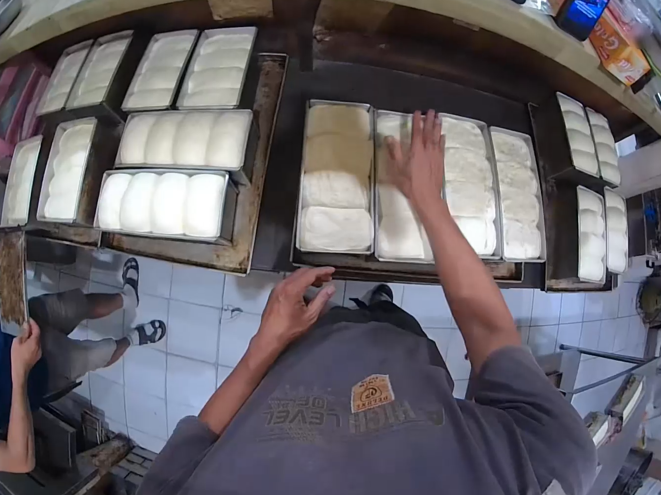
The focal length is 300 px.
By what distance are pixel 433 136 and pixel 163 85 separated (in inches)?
24.78

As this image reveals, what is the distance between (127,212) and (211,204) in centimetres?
20.2

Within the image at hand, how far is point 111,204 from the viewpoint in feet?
1.767

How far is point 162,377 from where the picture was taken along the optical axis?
4.643ft

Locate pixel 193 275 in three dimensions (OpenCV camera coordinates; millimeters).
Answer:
(-715, 155, 1467)

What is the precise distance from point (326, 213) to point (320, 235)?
0.044m

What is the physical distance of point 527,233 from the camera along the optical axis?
60.4 centimetres

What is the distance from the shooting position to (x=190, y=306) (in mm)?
1440

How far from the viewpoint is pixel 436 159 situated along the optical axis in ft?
1.672

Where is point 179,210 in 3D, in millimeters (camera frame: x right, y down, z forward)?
(-306, -73, 555)

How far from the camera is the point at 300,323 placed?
1.493ft

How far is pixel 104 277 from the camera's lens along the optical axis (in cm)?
138.3

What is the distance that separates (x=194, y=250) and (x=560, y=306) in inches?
85.66

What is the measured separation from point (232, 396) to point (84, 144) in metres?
0.631

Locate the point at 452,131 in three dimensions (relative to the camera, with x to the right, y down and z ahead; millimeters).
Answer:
(281, -260, 612)

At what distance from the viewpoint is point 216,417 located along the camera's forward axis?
392 mm

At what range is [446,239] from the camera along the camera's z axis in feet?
1.505

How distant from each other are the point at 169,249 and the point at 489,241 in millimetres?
759
